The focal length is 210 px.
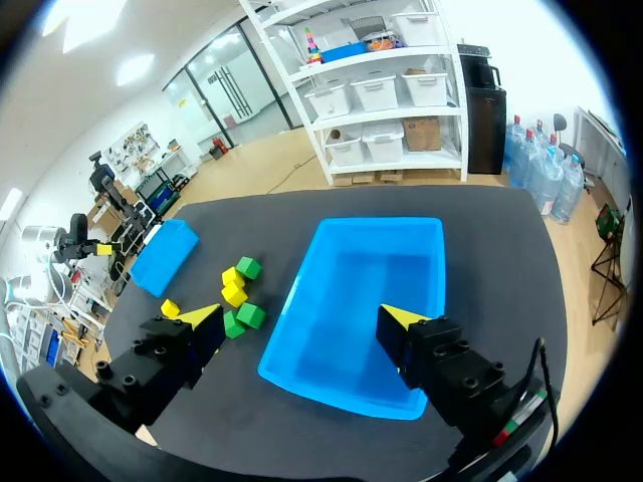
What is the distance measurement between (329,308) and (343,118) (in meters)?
1.34

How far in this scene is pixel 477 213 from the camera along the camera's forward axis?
11.10 inches

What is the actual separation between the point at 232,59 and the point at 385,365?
4.04 meters

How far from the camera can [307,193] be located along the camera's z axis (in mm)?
506

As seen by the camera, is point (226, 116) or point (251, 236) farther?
point (226, 116)

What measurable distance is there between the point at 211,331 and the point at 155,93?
217.13 inches

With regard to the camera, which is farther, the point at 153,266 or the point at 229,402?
the point at 153,266

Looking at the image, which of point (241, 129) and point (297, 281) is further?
point (241, 129)

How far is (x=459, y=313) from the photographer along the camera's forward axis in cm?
20.7

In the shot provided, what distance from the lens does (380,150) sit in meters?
1.36

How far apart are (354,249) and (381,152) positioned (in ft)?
4.27

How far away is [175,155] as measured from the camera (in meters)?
3.63

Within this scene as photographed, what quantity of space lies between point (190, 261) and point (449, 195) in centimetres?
63.3

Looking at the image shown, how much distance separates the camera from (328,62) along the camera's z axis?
3.315 ft

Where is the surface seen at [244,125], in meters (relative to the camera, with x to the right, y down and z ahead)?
(-1.193, -2.038, 3.447)

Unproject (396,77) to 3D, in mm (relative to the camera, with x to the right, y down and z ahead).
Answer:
(610, -1097, 1090)

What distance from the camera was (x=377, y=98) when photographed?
1.09 metres

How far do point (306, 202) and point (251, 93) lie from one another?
11.485 feet

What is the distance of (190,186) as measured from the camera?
139.75 inches

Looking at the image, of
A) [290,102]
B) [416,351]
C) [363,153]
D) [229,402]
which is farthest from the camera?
[290,102]

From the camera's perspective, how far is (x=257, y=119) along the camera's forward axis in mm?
3296

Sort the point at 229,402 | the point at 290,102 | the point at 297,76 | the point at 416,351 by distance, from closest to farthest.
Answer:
the point at 416,351
the point at 229,402
the point at 297,76
the point at 290,102

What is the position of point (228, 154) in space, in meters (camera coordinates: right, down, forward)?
(-1.583, -1.589, 3.771)
